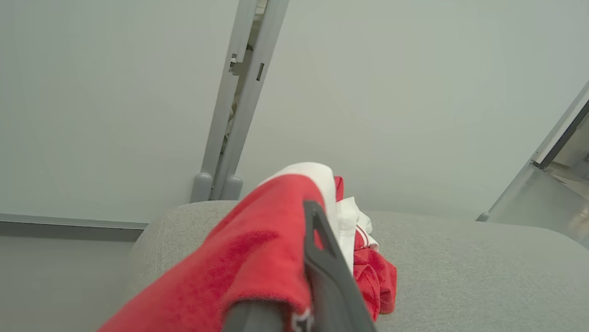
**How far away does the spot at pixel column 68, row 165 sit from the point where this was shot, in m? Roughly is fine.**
0.59

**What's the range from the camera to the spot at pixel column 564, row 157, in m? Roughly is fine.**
3.15

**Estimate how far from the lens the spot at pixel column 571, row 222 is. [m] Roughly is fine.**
2.04

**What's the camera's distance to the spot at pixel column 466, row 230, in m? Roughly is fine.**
0.60

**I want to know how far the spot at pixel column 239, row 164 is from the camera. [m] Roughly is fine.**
0.70

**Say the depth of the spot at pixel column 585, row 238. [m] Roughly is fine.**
1.86

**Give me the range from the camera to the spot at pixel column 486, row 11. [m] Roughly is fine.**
0.67

